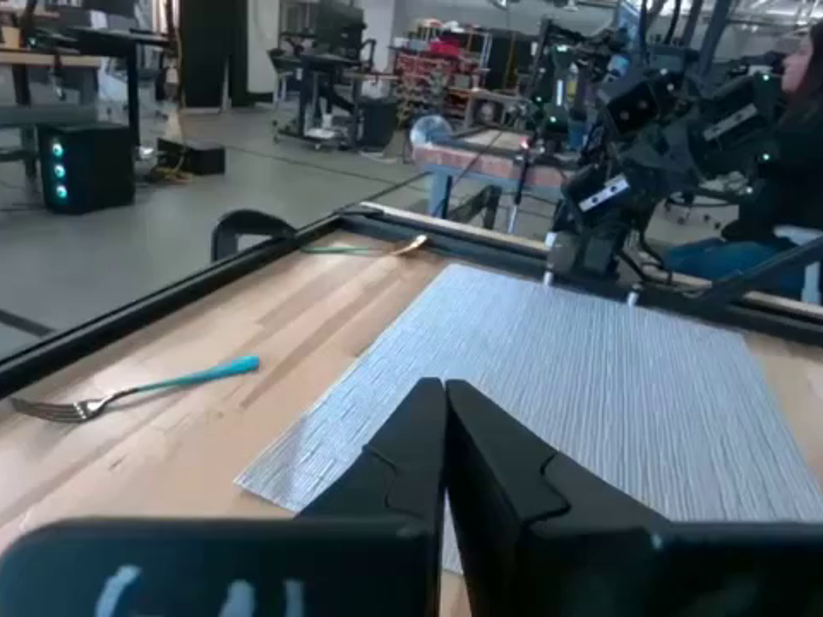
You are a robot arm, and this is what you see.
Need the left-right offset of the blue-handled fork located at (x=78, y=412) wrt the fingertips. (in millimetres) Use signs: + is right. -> -247
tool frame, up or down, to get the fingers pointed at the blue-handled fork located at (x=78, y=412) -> down
